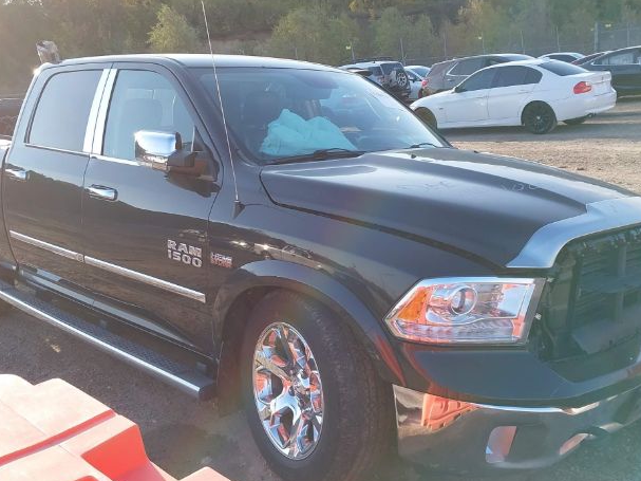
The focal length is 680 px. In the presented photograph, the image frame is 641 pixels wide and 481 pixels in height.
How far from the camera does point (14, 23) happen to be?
41148mm

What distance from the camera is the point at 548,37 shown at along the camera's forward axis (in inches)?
1779

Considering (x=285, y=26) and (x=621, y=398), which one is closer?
(x=621, y=398)

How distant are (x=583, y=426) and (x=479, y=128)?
1460cm

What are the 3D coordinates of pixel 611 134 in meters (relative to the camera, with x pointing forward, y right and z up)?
(13.63, 5.74, 2.08)

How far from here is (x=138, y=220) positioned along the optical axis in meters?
3.45

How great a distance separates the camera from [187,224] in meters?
3.20

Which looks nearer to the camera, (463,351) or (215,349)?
(463,351)

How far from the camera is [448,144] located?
4164mm

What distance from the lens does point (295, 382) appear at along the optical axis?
113 inches

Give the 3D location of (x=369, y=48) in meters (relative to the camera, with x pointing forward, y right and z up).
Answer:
(47.17, 3.32, 13.17)

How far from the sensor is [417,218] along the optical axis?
8.31ft

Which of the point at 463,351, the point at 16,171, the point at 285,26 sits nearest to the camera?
the point at 463,351

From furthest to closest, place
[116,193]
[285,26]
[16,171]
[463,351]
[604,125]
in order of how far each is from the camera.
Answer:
[285,26] → [604,125] → [16,171] → [116,193] → [463,351]

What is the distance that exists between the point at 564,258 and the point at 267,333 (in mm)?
1255

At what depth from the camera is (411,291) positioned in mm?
2391

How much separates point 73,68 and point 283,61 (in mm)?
1352

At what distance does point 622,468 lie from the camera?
120 inches

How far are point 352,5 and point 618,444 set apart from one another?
65109 millimetres

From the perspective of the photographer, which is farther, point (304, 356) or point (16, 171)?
point (16, 171)

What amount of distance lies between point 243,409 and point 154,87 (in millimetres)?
1822

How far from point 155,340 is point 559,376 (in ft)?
6.75

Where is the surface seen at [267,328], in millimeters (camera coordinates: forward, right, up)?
(2917, -228, -379)
